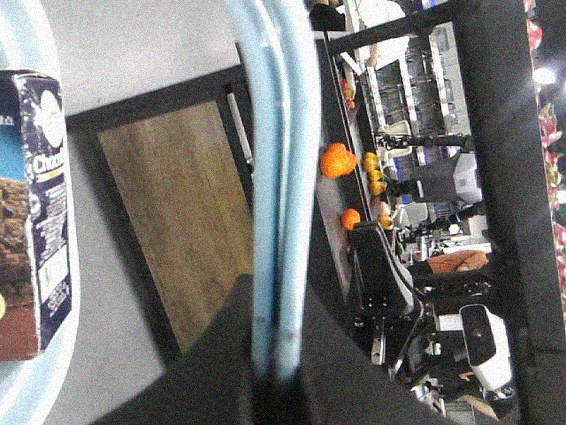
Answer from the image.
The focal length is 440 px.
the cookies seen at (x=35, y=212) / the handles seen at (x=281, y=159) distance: 7.4 in
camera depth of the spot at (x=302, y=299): 3.6 in
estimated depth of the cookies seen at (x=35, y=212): 8.7 in
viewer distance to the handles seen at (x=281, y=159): 3.1 in
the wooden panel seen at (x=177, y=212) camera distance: 49.0 in
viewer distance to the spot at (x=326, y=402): 2.5 in
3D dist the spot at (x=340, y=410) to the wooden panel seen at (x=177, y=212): 47.9 in
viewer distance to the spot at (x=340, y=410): 2.4 in
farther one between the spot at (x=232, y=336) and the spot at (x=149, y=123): the spot at (x=149, y=123)
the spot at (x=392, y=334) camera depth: 14.8 in
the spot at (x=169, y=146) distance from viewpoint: 46.8 in
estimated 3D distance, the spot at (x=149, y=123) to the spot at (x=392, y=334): 38.9 in
